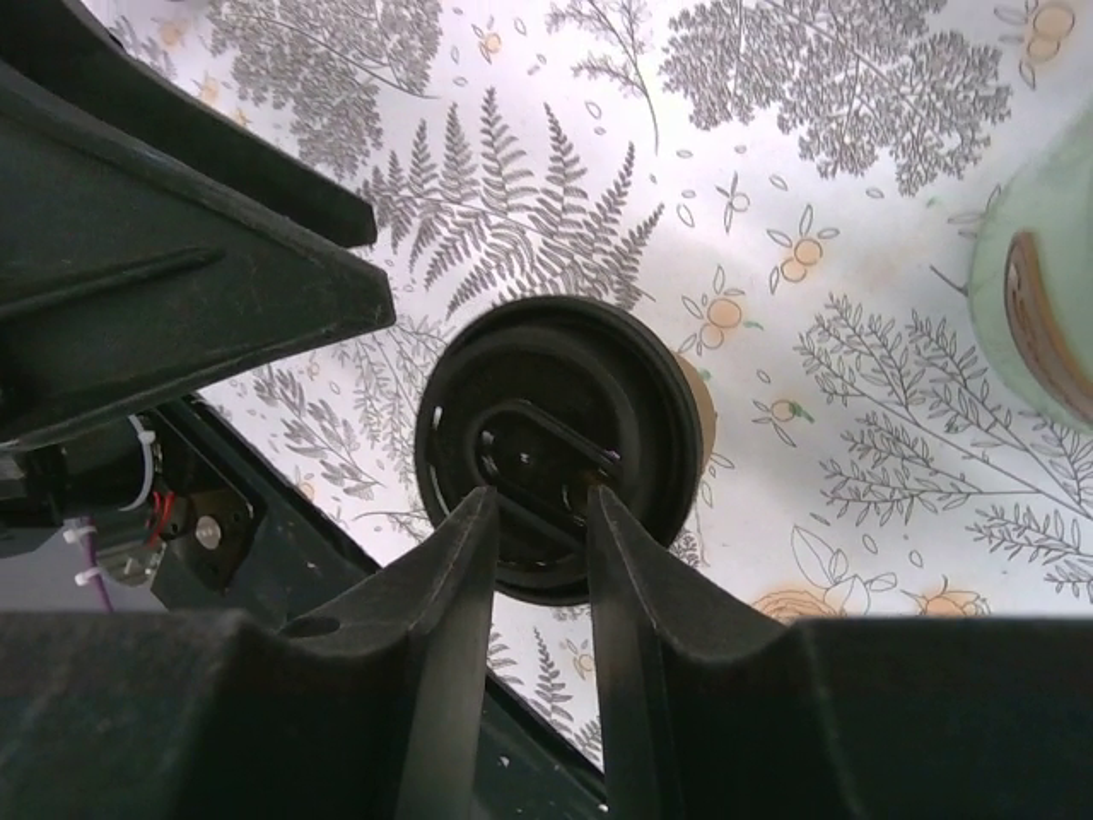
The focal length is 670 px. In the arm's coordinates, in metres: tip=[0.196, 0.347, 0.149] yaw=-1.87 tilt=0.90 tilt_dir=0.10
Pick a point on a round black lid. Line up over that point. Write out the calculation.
Round black lid: pixel (555, 400)
Going straight down, the gripper lands at: (589, 485)
Error right in the image ≈ -0.009 m
Error up in the image ≈ 0.021 m
Image right, in the arm's axes = (cos(yaw), sin(yaw)) = (cos(-1.87), sin(-1.87)) = (-0.295, -0.956)
Image up, in the arm's axes = (-sin(yaw), cos(yaw)) = (0.956, -0.295)
Move = error right × image right + error up × image up = -0.009 × (-0.295, -0.956) + 0.021 × (0.956, -0.295) = (0.023, 0.002) m
Target = tip + move = (0.196, 0.347) + (0.023, 0.002) = (0.219, 0.349) m
Distance to move = √(0.023² + 0.002²) = 0.023 m
Lined up before the move (within 0.02 m)? 0.023 ≥ 0.02, so no
